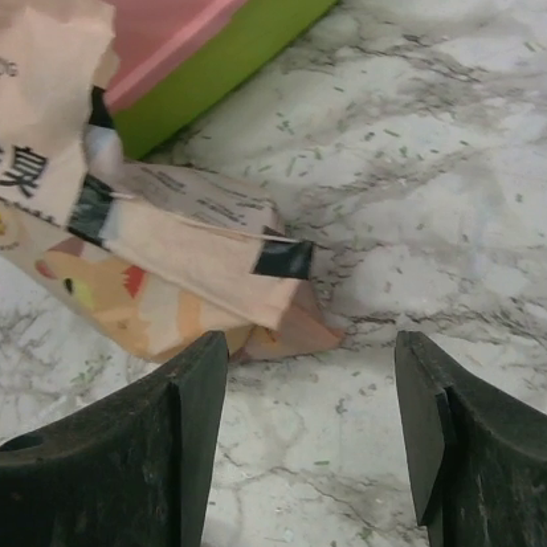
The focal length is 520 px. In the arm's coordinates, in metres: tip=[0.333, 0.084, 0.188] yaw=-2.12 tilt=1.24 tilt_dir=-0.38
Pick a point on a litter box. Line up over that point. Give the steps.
Litter box: at (180, 68)
Going straight down, the gripper lands at: (448, 392)
Error right in the picture ≈ -0.153 m
Error up in the picture ≈ 0.224 m
Picture right, in the arm's axes = (cos(yaw), sin(yaw)) = (cos(-2.12), sin(-2.12)) = (-0.522, -0.853)
Picture up, in the arm's axes = (-sin(yaw), cos(yaw)) = (0.853, -0.522)
Move = error right × picture right + error up × picture up = -0.153 × (-0.522, -0.853) + 0.224 × (0.853, -0.522) = (0.271, 0.014) m
Target = tip + move = (0.333, 0.084) + (0.271, 0.014) = (0.604, 0.098) m
Length of the move = √(0.271² + 0.014²) = 0.271 m
Already lined up (within 0.02 m)? 0.271 ≥ 0.02, so no
